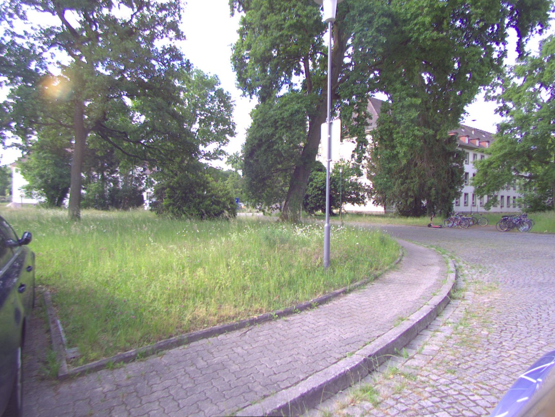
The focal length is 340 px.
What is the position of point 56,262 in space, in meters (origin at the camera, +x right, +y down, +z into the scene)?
(-4.03, 0.94, 6.01)

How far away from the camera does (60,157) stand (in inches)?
1544

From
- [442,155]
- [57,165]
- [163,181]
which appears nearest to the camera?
[163,181]

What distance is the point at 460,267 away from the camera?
29.6ft

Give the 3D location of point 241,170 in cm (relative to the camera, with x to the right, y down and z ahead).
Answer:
(-224, -223, 2087)

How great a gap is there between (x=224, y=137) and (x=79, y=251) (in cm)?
3251

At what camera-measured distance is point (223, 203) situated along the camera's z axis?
2476 centimetres

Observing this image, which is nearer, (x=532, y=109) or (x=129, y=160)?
(x=129, y=160)

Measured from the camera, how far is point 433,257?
1033 centimetres

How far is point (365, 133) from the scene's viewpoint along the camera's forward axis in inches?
623

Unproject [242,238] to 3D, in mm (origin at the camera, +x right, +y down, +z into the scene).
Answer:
(-766, 628, 7471)

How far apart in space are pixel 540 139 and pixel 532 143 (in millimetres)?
892

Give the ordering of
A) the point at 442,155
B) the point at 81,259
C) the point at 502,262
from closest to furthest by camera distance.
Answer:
the point at 81,259
the point at 502,262
the point at 442,155

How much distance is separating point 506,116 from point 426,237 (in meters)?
33.0

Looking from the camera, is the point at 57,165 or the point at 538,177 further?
the point at 538,177

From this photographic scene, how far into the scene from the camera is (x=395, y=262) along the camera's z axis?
8.75m

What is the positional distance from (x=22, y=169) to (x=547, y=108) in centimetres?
5709

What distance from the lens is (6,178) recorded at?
562 inches

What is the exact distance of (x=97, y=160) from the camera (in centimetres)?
4005

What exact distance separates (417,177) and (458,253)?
2288 centimetres

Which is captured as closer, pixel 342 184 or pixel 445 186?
pixel 445 186

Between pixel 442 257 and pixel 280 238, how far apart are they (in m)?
5.46

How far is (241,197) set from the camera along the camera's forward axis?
867 inches
